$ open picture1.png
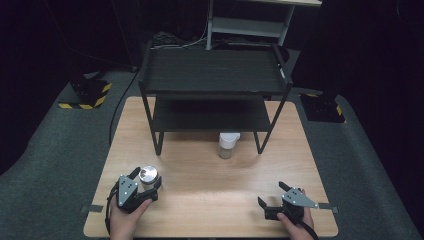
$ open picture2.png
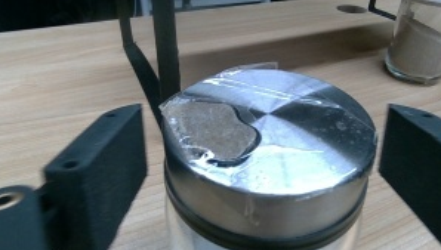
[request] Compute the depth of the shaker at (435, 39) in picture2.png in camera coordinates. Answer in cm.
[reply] 22.1
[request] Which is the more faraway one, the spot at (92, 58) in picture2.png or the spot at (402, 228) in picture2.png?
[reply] spot at (92, 58) in picture2.png
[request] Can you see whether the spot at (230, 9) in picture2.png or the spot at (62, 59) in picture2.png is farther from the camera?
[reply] spot at (230, 9) in picture2.png
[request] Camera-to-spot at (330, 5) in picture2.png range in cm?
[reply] 42.5
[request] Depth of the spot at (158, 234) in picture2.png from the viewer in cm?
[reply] 14.1
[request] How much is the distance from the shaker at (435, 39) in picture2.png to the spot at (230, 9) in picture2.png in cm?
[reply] 24.6
